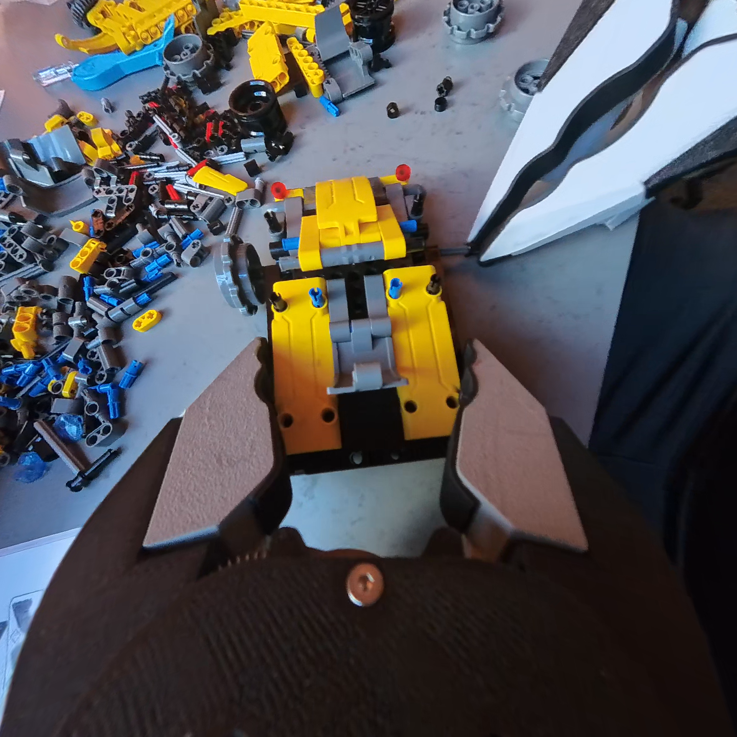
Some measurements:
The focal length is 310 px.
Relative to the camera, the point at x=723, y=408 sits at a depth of 207 mm.
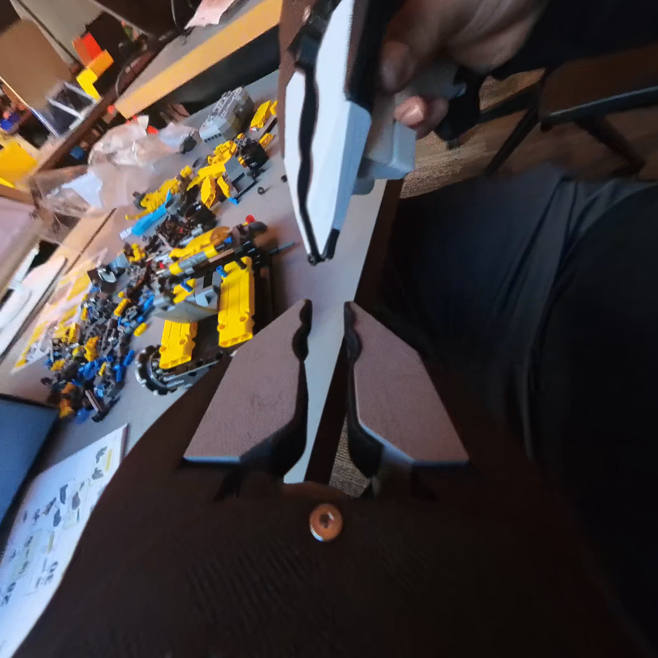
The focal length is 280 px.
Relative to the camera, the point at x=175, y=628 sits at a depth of 39 mm.
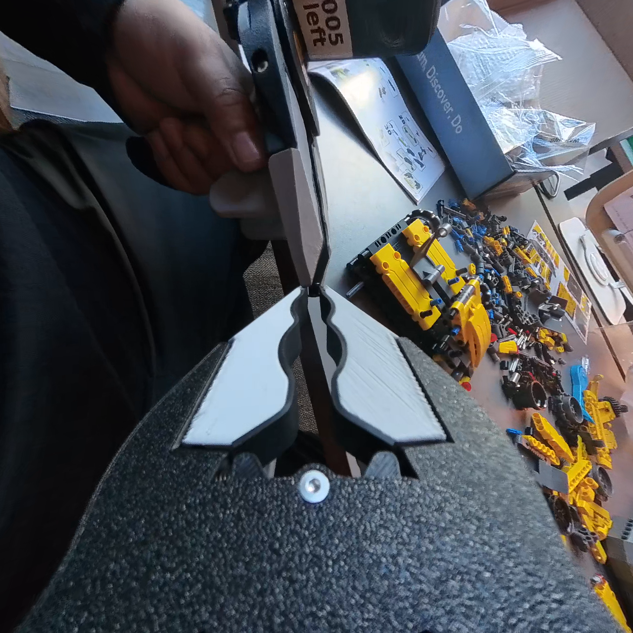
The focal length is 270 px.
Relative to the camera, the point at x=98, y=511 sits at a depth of 51 mm.
